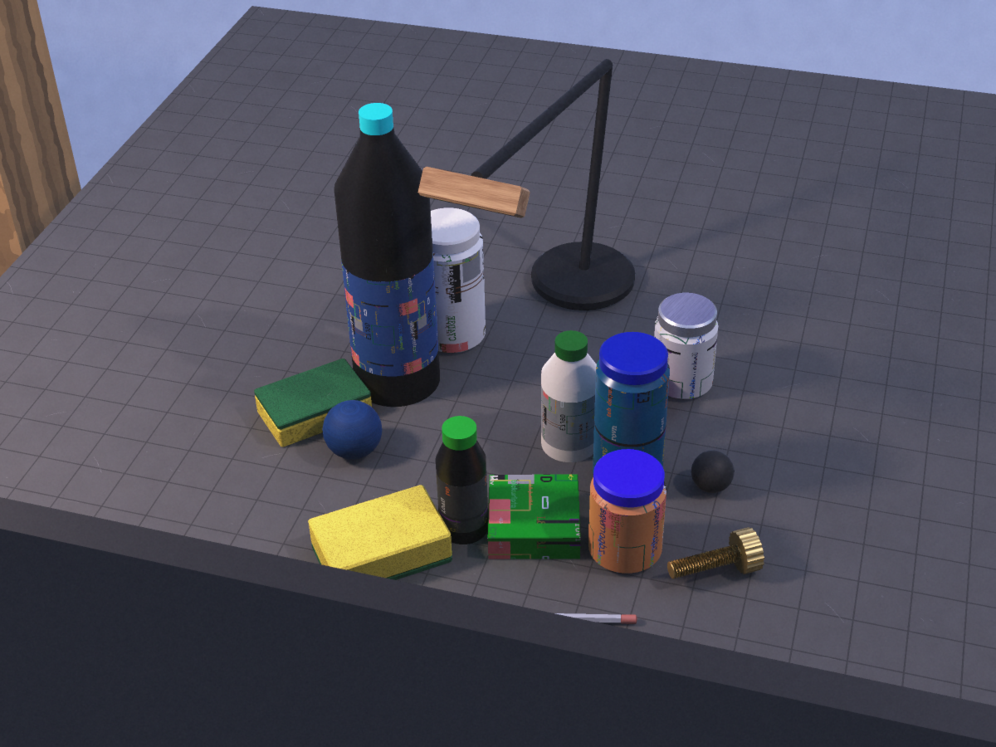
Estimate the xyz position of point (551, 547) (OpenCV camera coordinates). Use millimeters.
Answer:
(47, 154, 1308)

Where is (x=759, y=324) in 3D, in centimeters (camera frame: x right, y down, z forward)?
(27.8, -5.3, 157.5)

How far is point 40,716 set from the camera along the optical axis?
85.0 centimetres

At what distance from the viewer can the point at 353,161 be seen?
133.6 cm

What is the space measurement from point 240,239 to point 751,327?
1.956 ft

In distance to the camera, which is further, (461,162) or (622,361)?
(461,162)

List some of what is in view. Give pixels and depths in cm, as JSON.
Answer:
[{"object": "jar", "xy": [688, 343], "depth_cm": 143.0}, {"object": "sponge", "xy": [308, 400], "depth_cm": 144.7}]

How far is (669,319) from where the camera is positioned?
1.428 meters

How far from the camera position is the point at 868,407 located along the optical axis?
1468 mm

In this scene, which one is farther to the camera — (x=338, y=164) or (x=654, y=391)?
(x=338, y=164)

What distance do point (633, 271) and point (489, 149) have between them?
32.8 cm

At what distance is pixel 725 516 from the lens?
4.447 ft

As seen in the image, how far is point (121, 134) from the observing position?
3342mm

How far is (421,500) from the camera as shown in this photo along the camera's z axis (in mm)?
1329

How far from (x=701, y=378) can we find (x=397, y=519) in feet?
1.149

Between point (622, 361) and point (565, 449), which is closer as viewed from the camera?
point (622, 361)

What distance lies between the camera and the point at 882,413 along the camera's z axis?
146.1cm

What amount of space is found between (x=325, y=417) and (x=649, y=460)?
32.6cm
